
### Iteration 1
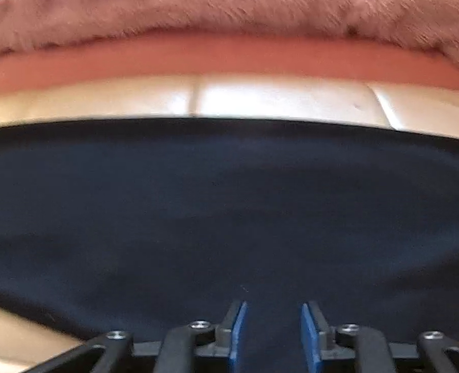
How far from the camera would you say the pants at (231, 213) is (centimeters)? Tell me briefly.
Roughly 27.0cm from the viewpoint.

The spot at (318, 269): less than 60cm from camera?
yep

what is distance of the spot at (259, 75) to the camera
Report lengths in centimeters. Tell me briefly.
Estimated at 43.4cm.


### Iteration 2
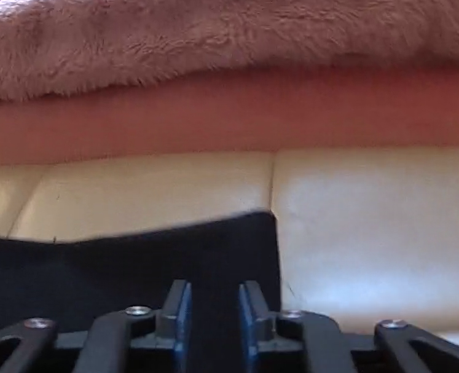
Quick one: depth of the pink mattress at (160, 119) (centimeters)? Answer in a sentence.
It's 39.0cm away.

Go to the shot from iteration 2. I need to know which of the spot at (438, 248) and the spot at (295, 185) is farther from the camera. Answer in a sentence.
It would be the spot at (295, 185).

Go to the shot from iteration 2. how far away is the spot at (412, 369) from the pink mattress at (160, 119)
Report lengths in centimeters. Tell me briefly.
Around 34.4cm.

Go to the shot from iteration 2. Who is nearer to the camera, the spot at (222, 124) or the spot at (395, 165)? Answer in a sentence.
The spot at (395, 165) is nearer the lens.

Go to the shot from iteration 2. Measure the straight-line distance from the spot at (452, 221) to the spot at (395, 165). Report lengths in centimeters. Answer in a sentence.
I'd say 6.5cm.

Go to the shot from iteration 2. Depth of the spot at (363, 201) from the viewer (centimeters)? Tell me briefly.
About 29.7cm.

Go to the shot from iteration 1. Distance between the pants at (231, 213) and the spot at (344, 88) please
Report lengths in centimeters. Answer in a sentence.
They're about 23.2cm apart.

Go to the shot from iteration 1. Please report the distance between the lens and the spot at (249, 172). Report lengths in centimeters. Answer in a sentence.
I'd estimate 29.7cm.

